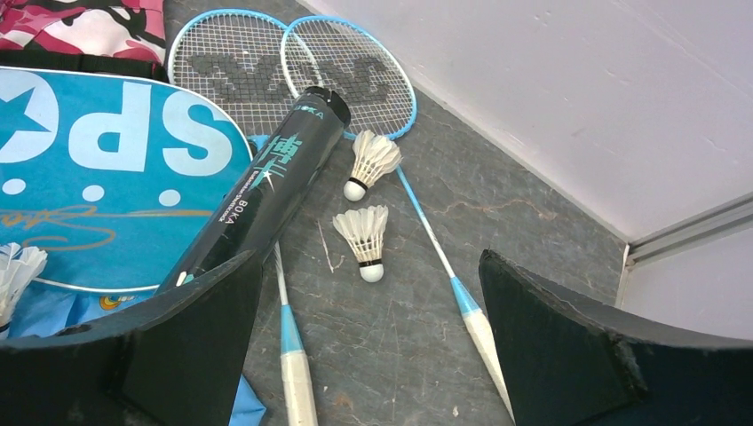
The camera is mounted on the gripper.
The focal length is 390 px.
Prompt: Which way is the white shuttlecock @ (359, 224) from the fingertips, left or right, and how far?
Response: left 1.5 centimetres

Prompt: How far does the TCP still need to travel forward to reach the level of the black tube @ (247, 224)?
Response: 13.3 centimetres

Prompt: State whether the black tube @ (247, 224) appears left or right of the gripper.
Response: left

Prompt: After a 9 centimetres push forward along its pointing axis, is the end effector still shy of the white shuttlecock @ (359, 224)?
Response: yep

